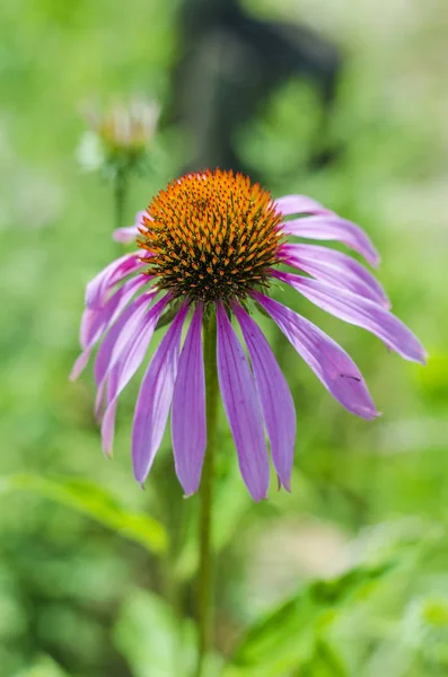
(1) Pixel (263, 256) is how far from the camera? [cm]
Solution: 27.9 cm
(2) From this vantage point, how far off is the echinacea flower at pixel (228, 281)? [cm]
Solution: 27.3 cm
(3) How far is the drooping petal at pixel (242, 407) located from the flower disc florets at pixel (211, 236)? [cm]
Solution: 4.8 cm
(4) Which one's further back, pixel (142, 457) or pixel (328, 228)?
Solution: pixel (328, 228)
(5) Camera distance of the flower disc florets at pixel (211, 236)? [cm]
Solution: 27.9 cm
